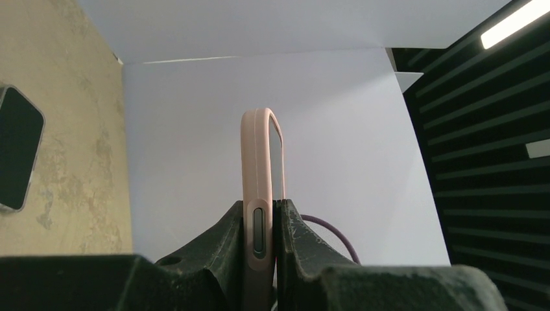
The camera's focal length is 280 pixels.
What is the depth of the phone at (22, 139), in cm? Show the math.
Actual size ≈ 14.8 cm
Opposite edges: (22, 94), (22, 208)
Size in the image = 208 - 94 = 114 px
Depth = focal length * actual size / size in the image = 280 * 14.8 / 114 = 36.4 cm
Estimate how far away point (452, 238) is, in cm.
247.1
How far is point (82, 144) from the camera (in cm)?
52.4
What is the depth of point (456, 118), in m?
2.223
